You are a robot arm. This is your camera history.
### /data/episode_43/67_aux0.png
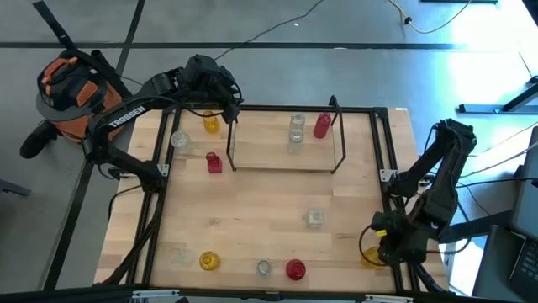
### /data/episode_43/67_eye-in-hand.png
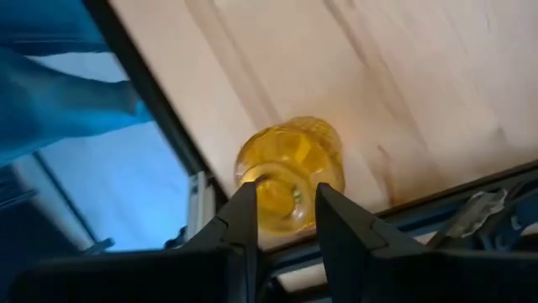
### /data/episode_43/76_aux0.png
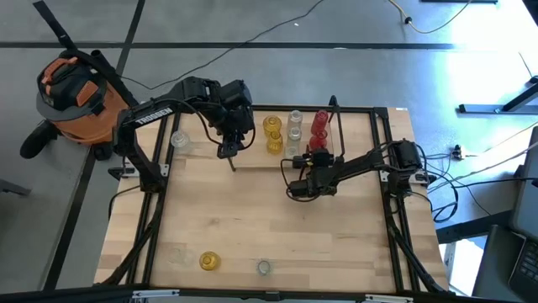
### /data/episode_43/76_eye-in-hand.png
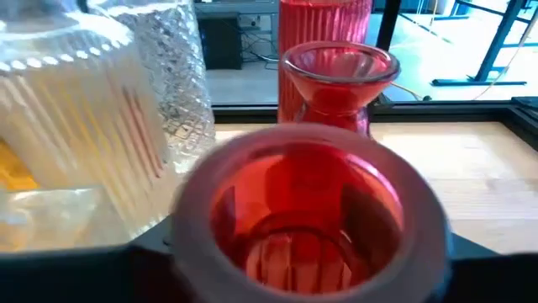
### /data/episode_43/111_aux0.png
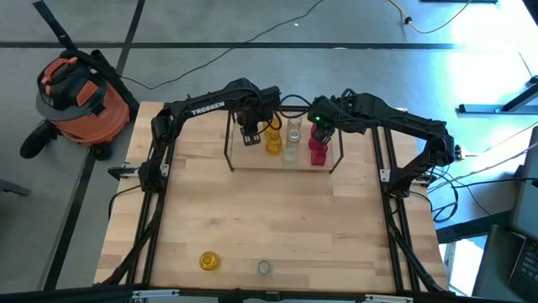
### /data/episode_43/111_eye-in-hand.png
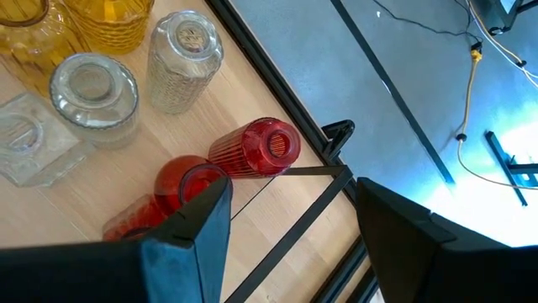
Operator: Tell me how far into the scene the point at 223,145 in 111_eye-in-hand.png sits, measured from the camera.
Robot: Around 26.8cm.
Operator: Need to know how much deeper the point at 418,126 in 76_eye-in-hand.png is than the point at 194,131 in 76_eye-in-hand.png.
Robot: 15.7cm more distance.
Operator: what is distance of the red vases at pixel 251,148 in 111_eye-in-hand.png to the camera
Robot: Its depth is about 21.4cm.
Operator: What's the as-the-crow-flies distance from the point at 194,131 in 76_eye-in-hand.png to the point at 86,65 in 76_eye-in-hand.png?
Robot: About 9.2cm.
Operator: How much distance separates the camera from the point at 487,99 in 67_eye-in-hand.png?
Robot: That's 19.7cm.
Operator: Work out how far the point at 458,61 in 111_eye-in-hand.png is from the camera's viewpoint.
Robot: Its depth is about 218.4cm.
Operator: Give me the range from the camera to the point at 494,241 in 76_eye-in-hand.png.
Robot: Around 20.5cm.
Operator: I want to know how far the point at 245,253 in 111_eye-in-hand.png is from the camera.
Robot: The camera is 37.3cm from the point at 245,253 in 111_eye-in-hand.png.
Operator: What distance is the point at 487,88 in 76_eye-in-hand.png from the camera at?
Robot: Estimated at 232.9cm.
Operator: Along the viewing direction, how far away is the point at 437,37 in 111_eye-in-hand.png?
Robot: Estimated at 208.0cm.
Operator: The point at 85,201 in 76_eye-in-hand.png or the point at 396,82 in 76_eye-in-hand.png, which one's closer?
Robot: The point at 85,201 in 76_eye-in-hand.png is closest.
